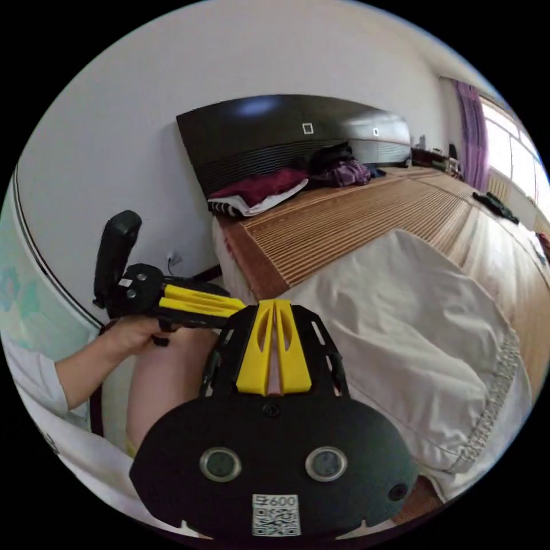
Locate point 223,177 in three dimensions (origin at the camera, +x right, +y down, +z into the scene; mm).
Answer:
(-326, -710, 949)

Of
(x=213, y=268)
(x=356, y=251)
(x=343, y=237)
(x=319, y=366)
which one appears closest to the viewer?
(x=319, y=366)

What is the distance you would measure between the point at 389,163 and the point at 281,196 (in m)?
1.758

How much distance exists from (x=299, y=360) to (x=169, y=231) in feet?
4.837

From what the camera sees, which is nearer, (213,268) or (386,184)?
(386,184)

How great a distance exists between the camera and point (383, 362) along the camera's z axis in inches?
6.91

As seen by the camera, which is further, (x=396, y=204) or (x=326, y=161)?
(x=326, y=161)

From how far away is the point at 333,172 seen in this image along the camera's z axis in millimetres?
751

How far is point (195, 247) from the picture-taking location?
4.468 ft

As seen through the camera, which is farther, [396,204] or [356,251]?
[396,204]

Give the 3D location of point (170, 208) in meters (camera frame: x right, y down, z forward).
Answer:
(-0.792, -0.581, 1.056)

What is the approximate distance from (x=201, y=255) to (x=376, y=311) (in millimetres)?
1490

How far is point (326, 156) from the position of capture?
794mm

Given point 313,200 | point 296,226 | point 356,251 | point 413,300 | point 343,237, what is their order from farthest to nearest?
point 313,200 → point 296,226 → point 343,237 → point 356,251 → point 413,300

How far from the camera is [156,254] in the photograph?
1237mm

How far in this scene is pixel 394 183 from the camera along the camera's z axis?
2.283ft

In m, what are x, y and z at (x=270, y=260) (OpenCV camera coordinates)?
(-0.004, -0.058, 0.424)

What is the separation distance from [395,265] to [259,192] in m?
0.561

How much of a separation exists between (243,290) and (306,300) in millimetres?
188

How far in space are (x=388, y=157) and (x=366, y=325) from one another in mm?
2151

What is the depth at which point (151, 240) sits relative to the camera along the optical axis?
1.137m

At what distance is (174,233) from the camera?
1.198 m

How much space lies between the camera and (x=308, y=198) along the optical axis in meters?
0.680
